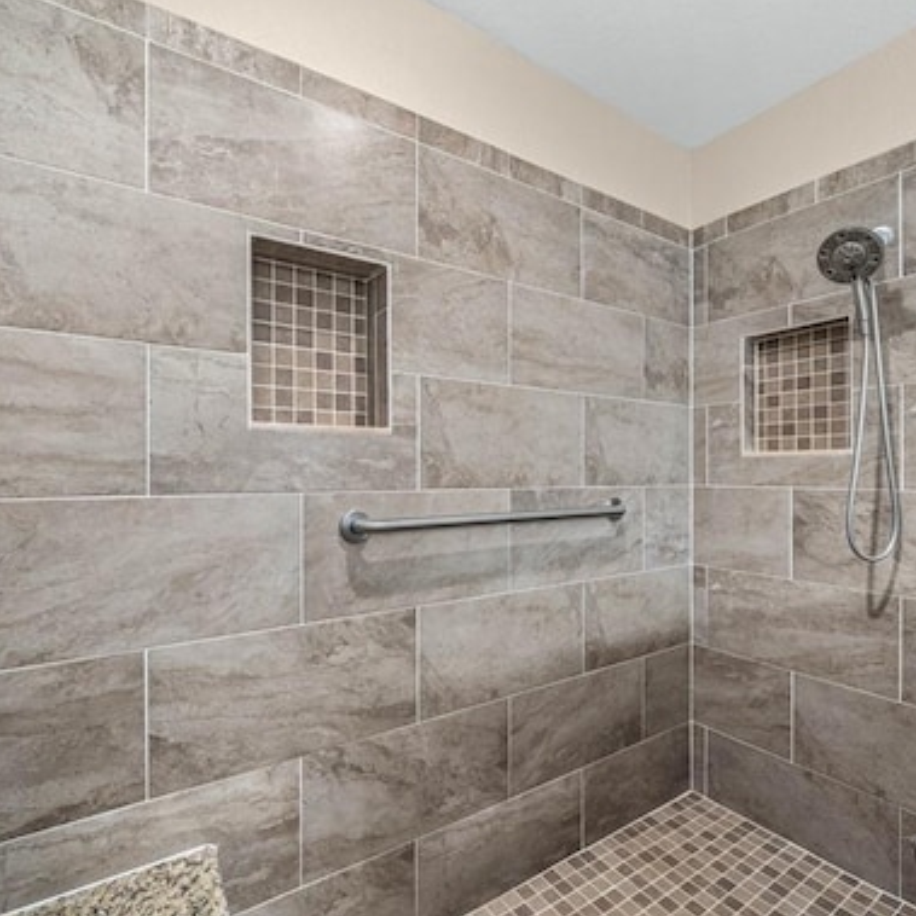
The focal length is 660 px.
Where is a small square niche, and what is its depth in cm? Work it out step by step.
Pixel: (317, 337)
Edges: (298, 245), (334, 426)
Size in the image = √((334 − 298)² + (426 − 245)²) = 185 px
Real size ≈ 35.8 cm
Depth = focal length × real size ÷ size in the image = 660 × 35.8 ÷ 185 = 127.7 cm
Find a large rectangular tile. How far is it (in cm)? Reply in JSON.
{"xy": [141, 839], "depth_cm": 105.3}
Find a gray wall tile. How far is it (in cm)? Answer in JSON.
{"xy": [112, 581], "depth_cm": 103.3}
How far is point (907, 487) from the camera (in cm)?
139.1
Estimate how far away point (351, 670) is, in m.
1.23
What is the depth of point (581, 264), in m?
1.58
